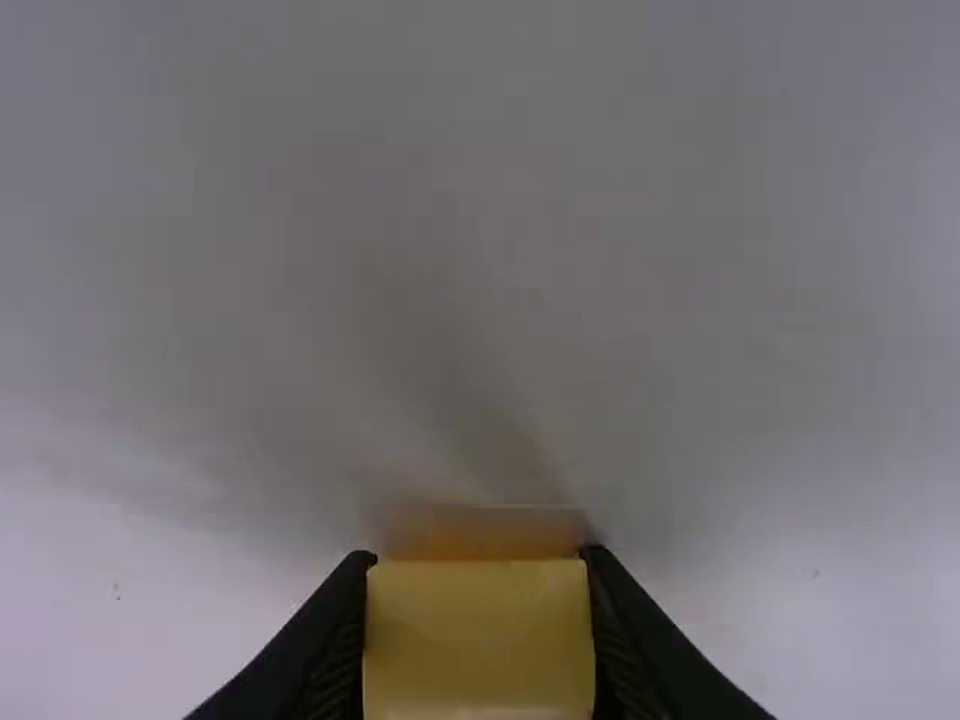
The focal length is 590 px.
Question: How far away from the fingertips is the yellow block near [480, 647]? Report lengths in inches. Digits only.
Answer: 0.6

